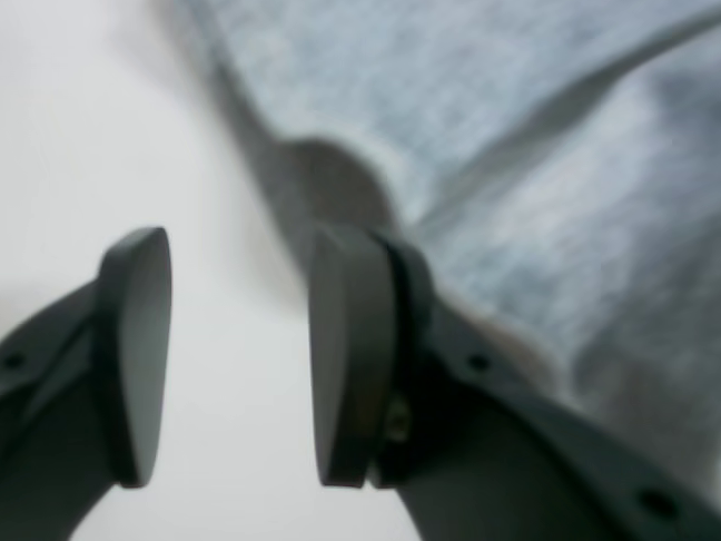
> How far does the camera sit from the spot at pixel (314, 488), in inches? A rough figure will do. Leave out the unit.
8
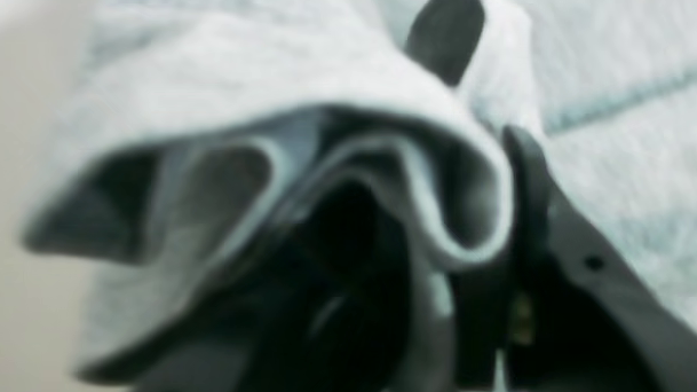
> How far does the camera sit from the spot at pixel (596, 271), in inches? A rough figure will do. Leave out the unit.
3
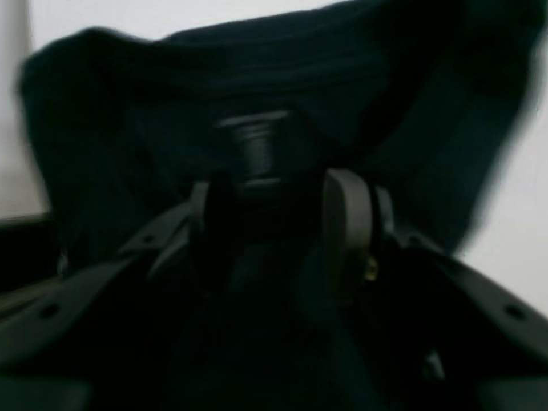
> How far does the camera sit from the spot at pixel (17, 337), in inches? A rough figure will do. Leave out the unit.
2
